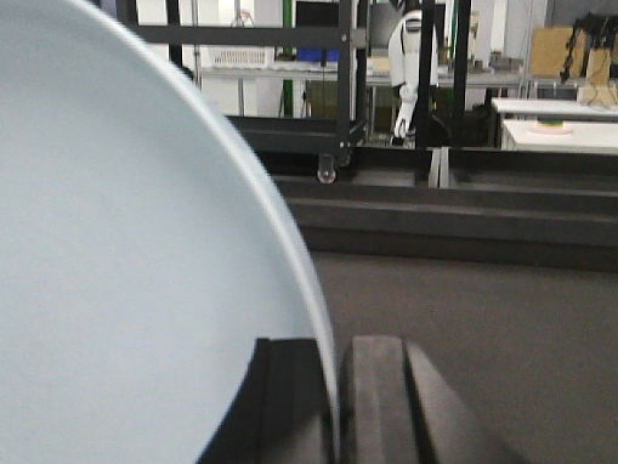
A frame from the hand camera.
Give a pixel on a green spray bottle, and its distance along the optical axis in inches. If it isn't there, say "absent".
absent
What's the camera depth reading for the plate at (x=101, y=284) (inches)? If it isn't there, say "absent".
Approximately 5.6 inches.
